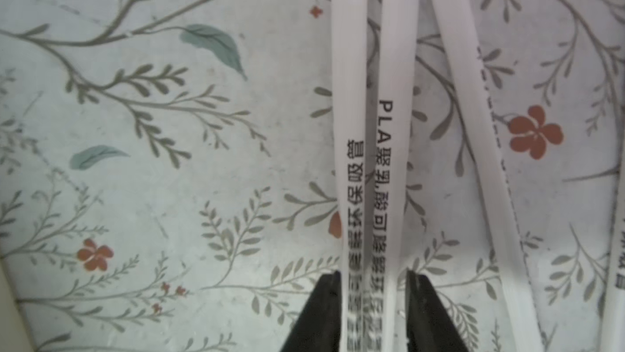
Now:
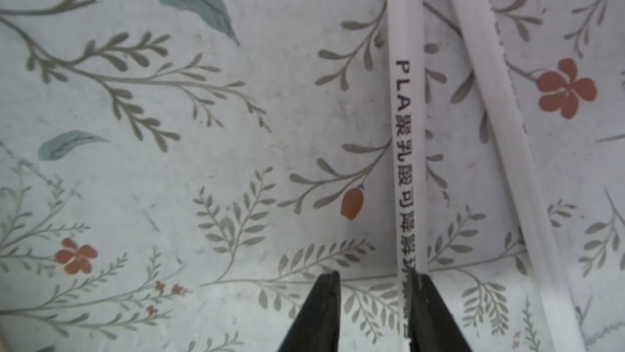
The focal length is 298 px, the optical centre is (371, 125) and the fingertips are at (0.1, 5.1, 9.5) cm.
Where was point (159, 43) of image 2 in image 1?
[178, 74]
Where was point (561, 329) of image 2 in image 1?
out of view
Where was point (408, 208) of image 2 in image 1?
[380, 232]
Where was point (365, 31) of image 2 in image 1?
[356, 73]
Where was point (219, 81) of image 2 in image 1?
[228, 110]
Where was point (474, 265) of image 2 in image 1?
[447, 287]
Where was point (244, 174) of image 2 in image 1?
[244, 191]
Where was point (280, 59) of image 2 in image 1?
[281, 93]
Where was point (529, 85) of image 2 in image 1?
[502, 127]
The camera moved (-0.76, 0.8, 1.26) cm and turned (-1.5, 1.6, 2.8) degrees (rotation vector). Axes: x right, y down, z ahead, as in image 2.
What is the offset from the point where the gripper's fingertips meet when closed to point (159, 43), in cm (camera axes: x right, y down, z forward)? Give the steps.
In image 1: (178, 74)
Lens distortion: small
Without the rotation = (178, 74) rotated by (1.5, -1.6, -2.8) degrees = (163, 75)
Disparity in y = 75 - 43 = 32 px
Pixels from centre = 75 - 125 = -50 px
Depth = (focal length · move down - pixels from centre · move ahead) / disparity = (298 · 0.8 - (-50) · 1.26) / 32 = (238.4 - (-63)) / 32 = 301.4 / 32 = 9.4 cm
Right of the camera ≈ -6.7 cm
Down from the camera ≈ -2.4 cm
From the fingertips = (right, down, depth) - fingertips = (-6.7, -2.4, 9.4) - (0.1, 5.1, 9.5) = (-6.8, -7.5, -0.1) cm
Between the fingers? no
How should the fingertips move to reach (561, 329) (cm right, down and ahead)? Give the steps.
In image 1: out of view, so can't triangulate
Depth ≈ 11.1 cm
Right of the camera ≈ 7.1 cm
Down from the camera ≈ 7.1 cm
From the fingertips = (right, down, depth) - fingertips = (7.1, 7.1, 11.1) - (0.1, 5.1, 9.5) = (7.0, 2.0, 1.6) cm
Between the fingers? no
